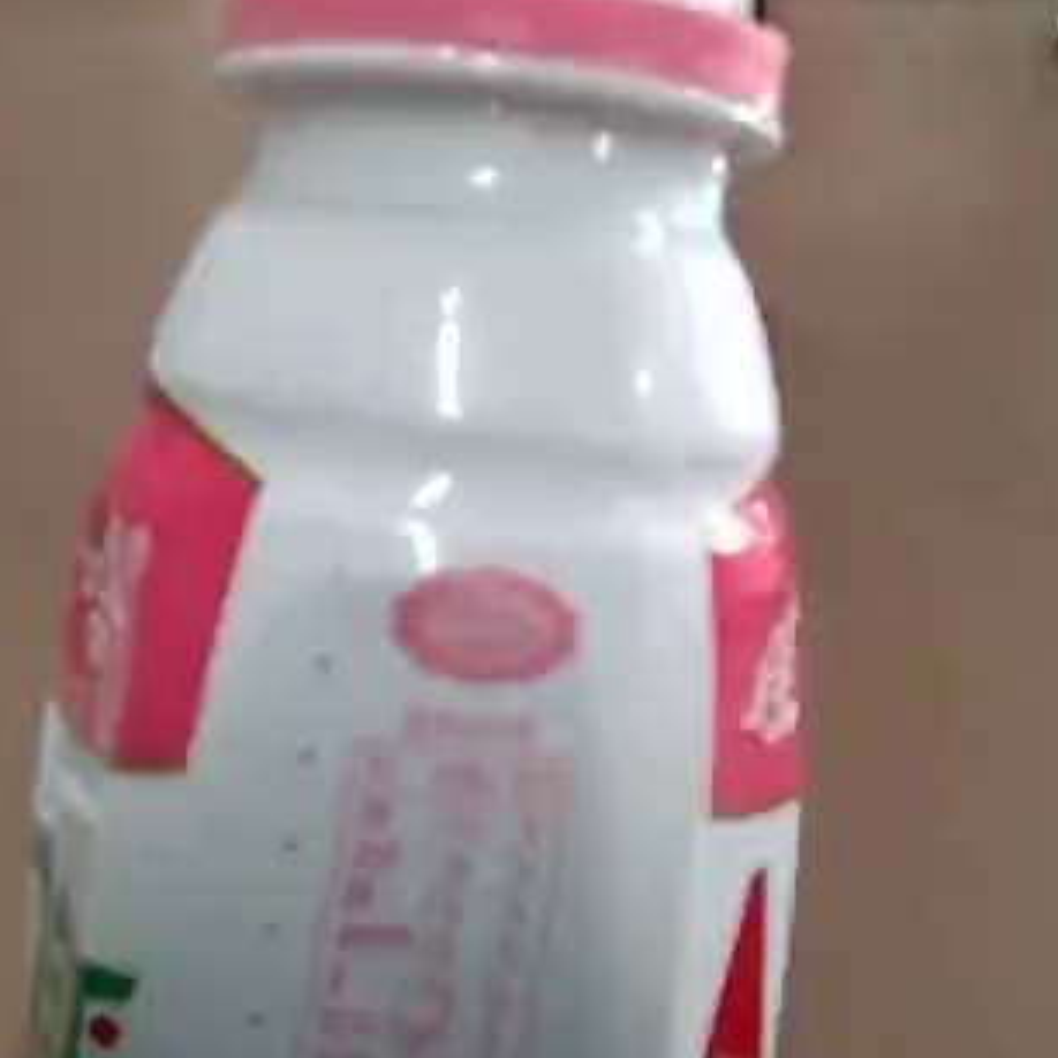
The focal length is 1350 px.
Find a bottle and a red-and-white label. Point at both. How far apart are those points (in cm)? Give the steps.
Bottle: pixel (420, 796), depth ~ 8.5 cm
Red-and-white label: pixel (167, 516), depth ~ 8.7 cm
Offset across the image ~ 2.4 cm
Depth offset = 8.7 - 8.5 = 0.2 cm
Total distance = sqrt(offset across the image**2 + depth offset**2) = sqrt(2.4**2 + 0.2**2) = 2.4 cm
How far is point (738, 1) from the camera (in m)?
0.095
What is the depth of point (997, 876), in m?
0.410
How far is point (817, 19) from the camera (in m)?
1.028
